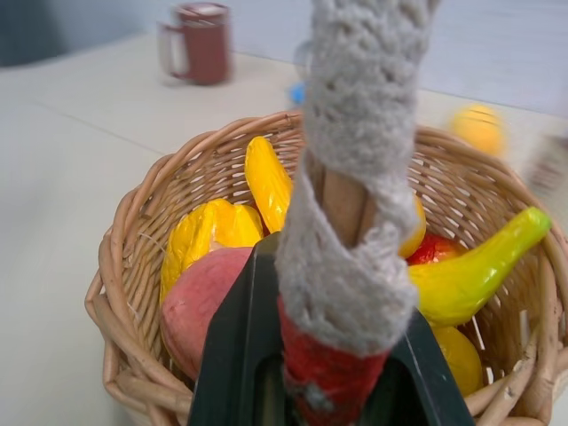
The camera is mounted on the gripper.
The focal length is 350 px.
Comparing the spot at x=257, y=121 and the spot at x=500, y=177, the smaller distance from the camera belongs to the spot at x=500, y=177.
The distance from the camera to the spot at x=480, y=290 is 157mm.
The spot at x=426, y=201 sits 226mm from the camera.
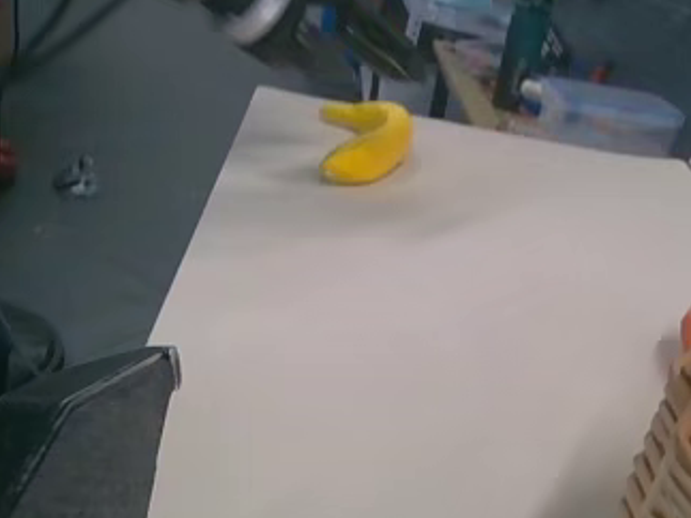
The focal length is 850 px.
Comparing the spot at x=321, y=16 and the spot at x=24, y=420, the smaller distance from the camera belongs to the spot at x=24, y=420.
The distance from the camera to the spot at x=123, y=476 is 85mm.
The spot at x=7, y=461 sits 66mm from the camera.
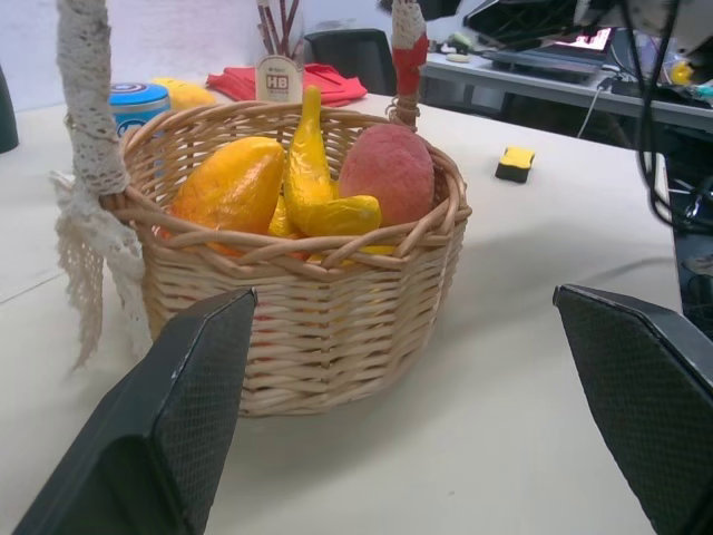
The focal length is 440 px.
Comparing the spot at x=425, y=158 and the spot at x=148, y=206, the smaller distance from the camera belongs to the spot at x=148, y=206.
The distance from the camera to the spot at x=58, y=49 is 153mm.
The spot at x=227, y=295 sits 92mm from the camera.
